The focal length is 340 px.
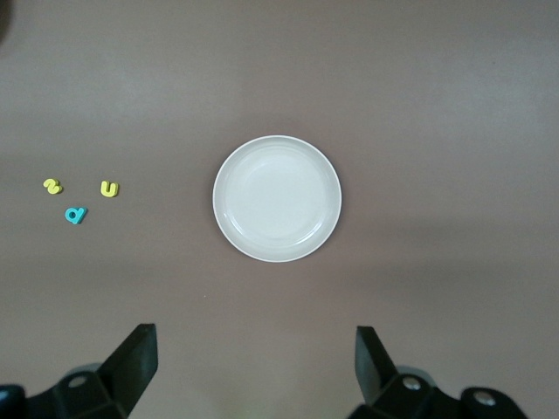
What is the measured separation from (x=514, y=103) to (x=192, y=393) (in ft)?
2.39

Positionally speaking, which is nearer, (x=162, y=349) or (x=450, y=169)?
(x=450, y=169)

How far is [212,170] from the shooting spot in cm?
53.9

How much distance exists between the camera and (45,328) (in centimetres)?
59.7

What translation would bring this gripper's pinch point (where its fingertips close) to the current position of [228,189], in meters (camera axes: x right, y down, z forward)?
(-0.073, -0.093, 0.367)

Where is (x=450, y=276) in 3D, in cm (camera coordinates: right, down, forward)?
(28.4, 11.0, 56.7)

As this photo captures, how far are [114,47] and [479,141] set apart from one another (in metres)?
0.58

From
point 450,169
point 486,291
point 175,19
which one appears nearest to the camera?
point 175,19

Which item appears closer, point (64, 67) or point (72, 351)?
point (64, 67)

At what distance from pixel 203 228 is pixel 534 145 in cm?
54.1

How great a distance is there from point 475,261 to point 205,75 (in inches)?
20.85

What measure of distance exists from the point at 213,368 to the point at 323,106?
49.1 cm

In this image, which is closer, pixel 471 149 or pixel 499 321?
pixel 471 149

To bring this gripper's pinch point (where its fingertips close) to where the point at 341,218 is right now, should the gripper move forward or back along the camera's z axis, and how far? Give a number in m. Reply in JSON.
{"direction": "forward", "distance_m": 0.386}

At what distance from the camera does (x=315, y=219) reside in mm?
545

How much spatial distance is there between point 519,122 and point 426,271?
0.27m

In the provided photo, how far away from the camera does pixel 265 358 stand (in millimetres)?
603

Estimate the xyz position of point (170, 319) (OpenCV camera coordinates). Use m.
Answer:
(-0.195, 0.192, 0.591)

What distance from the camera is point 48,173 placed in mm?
543

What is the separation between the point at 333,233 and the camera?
1.822 ft

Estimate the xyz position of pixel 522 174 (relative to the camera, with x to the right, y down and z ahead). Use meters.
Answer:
(0.384, -0.059, 0.533)

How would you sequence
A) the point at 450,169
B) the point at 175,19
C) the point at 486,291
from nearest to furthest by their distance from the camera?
the point at 175,19 → the point at 450,169 → the point at 486,291

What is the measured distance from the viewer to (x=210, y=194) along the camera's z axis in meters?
0.55

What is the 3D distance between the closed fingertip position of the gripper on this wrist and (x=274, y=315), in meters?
0.44

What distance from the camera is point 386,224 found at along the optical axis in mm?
551

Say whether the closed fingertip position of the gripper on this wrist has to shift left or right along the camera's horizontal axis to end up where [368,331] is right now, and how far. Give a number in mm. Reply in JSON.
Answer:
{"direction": "right", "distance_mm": 46}

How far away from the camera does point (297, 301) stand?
1.904ft
